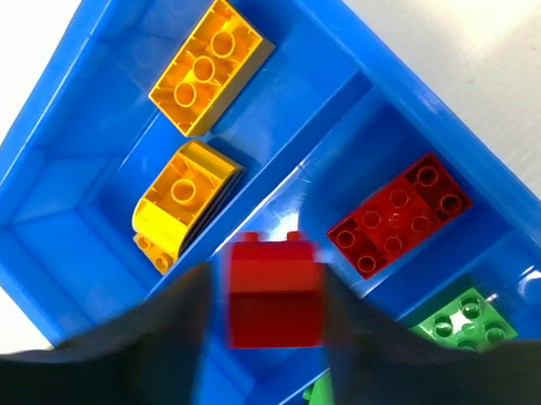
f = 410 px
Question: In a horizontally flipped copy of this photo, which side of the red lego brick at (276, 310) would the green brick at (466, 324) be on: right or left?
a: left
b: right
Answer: a

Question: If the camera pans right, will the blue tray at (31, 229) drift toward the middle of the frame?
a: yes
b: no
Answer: b

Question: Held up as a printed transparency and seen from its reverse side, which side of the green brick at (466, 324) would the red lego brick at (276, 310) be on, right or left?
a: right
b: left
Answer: a

